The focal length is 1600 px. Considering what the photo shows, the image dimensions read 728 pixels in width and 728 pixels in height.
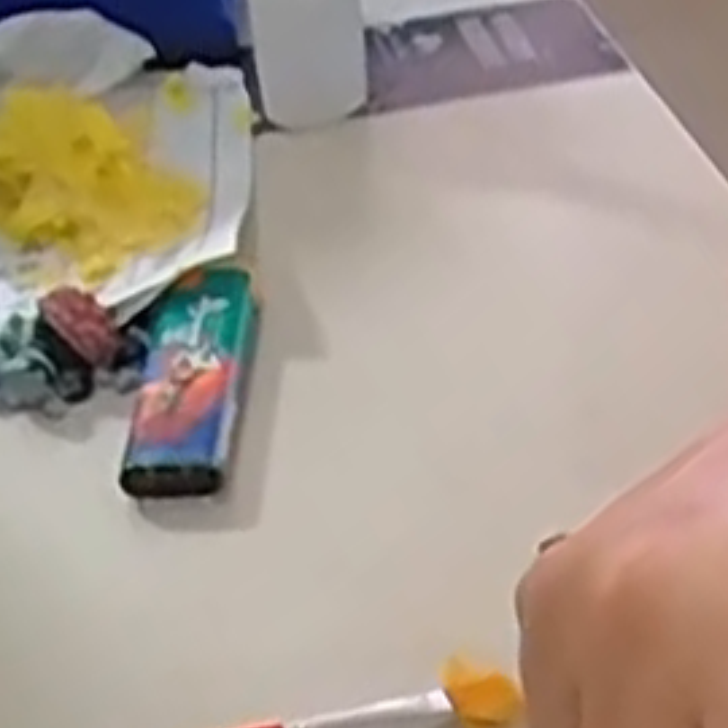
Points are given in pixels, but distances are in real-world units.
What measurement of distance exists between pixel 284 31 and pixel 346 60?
0.026 metres

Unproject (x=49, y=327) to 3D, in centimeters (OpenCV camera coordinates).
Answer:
(-7.4, -0.8, 38.2)

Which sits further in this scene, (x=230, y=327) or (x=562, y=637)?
(x=230, y=327)

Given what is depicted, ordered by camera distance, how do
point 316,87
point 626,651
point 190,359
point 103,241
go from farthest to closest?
point 316,87 → point 103,241 → point 190,359 → point 626,651

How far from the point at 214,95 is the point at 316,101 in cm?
3.9

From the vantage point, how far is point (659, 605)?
6.89 inches

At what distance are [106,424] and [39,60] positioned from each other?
153 mm

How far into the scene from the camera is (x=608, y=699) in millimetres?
178

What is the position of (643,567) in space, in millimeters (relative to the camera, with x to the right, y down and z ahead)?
(32, 23, 181)

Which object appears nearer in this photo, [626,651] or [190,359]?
[626,651]

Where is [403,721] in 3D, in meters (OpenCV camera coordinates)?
(0.007, 0.064, 0.285)

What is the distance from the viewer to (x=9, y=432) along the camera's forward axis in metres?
0.375

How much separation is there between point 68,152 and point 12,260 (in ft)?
0.121

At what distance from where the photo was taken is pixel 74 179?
44.2 centimetres

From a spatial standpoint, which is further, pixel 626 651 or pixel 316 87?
pixel 316 87

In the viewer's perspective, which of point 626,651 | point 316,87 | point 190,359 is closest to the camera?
point 626,651

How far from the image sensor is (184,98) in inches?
20.01

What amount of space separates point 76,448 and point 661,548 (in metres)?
0.211

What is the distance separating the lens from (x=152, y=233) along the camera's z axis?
0.431m

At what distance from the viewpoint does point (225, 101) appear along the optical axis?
50.1 centimetres

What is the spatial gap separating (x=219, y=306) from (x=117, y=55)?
136 mm

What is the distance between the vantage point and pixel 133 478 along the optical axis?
34.6 centimetres

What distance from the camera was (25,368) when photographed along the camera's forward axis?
37.5 cm
